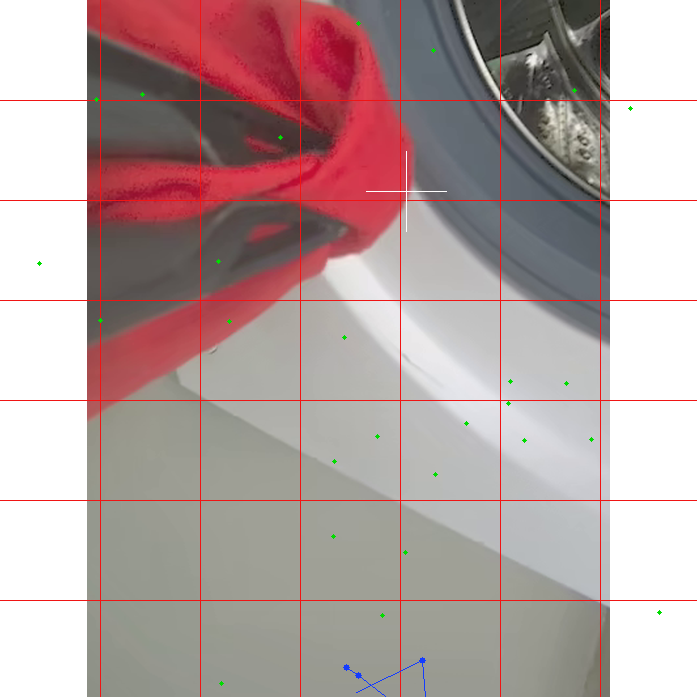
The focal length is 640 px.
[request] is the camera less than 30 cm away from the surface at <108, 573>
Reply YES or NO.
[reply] NO
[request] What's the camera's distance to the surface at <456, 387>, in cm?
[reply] 34.4
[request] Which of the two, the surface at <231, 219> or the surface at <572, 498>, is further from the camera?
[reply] surface at <572, 498>
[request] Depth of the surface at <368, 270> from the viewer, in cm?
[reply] 36.1
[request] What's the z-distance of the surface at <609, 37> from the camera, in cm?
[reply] 57.1
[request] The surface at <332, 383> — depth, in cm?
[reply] 41.1
